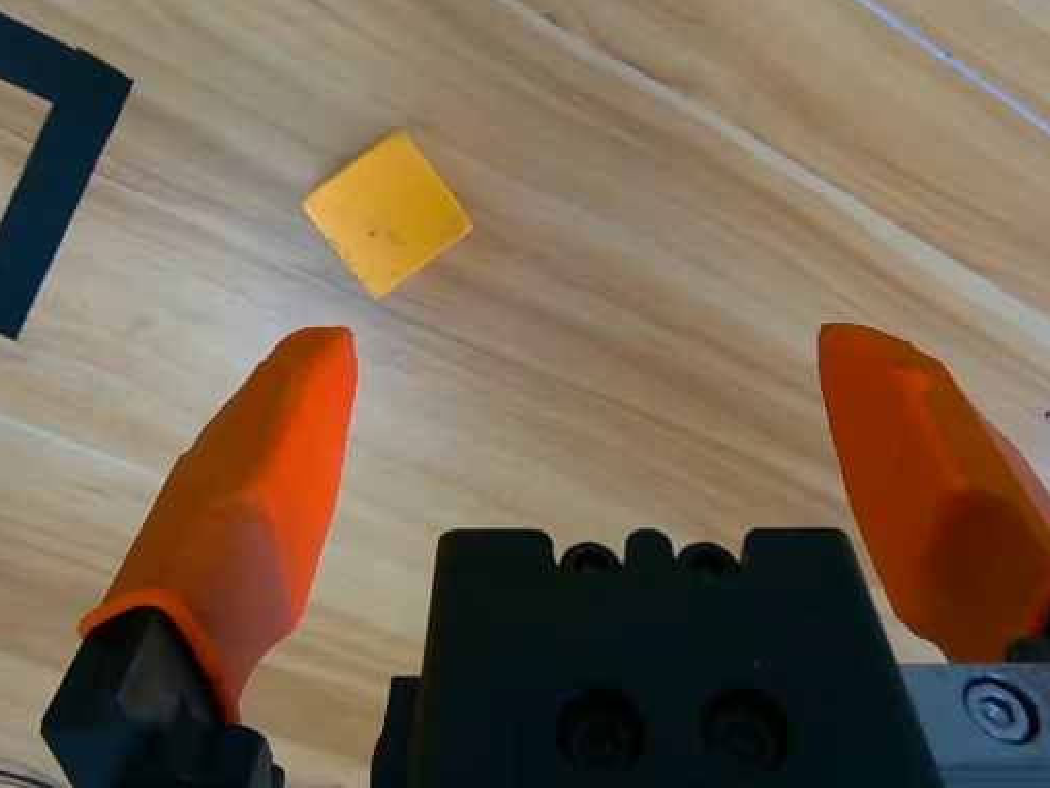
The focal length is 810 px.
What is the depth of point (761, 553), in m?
0.08
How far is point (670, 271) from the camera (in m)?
0.32
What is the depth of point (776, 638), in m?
0.07
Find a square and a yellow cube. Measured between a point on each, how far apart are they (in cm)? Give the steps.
Square: at (40, 189), depth ≈ 27.5 cm
Yellow cube: at (387, 211), depth ≈ 28.9 cm
Offset across the image ≈ 11.7 cm
Depth offset = 28.9 - 27.5 = 1.4 cm
Distance = √(offset across the image² + depth offset²) = √(11.7² + 1.4²) = 11.8 cm
